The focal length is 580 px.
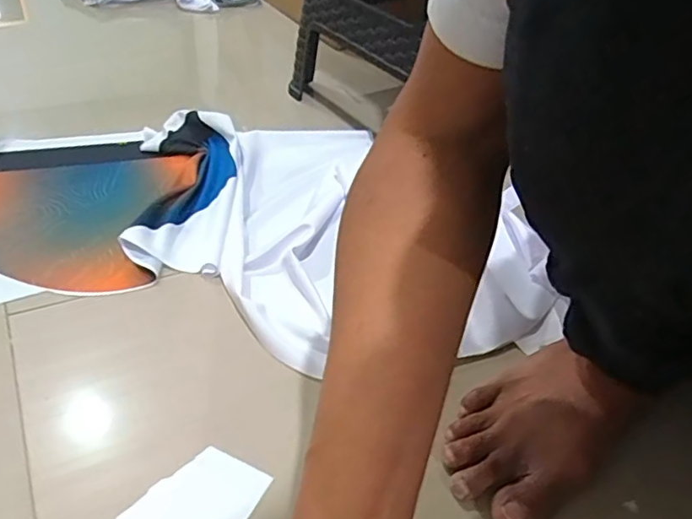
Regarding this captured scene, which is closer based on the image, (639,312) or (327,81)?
(639,312)

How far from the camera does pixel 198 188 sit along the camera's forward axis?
25.98 inches

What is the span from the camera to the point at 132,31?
50.80 inches

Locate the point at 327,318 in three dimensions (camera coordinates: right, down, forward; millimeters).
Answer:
(-18, 55, 538)

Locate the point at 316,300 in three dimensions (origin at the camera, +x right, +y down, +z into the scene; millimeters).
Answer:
(-28, 39, 545)

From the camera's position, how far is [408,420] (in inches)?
11.50

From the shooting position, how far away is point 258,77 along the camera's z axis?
1241 mm

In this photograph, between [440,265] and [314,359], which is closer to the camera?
[440,265]

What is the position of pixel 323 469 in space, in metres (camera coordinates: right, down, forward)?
(-0.011, 0.101, 0.275)

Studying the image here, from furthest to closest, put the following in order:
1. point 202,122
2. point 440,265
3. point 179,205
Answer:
point 202,122 > point 179,205 > point 440,265

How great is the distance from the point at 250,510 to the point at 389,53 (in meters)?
0.546

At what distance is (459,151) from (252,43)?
936mm

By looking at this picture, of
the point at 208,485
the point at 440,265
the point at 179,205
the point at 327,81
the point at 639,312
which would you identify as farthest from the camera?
the point at 327,81

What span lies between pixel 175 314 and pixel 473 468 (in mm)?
292

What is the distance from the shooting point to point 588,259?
0.362 m

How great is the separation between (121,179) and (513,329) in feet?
1.565

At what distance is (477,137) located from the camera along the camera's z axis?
1.093ft

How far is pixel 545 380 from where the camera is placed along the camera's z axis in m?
0.456

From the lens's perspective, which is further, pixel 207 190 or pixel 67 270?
pixel 207 190

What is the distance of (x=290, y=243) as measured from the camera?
58.4 cm

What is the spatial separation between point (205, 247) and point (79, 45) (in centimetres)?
92.9

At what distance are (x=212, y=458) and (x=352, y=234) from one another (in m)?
0.209

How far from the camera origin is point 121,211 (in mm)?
637
